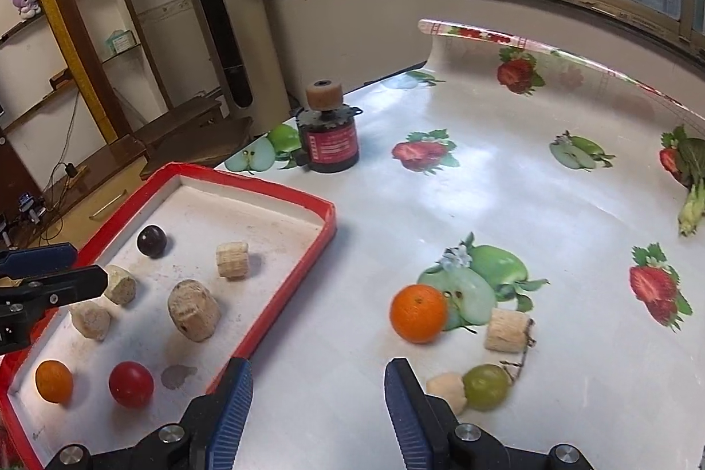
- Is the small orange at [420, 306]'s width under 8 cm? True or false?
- true
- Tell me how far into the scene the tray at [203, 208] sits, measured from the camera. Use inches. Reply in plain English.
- The depth of the tray at [203, 208] is 12.9 in.
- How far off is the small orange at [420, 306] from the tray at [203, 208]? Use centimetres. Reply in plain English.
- The 3D distance between the tray at [203, 208] and the small orange at [420, 306] comes to 22.9 cm.
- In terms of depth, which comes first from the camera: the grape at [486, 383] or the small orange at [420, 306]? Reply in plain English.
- Between the grape at [486, 383] and the small orange at [420, 306], the lens is nearest to the grape.
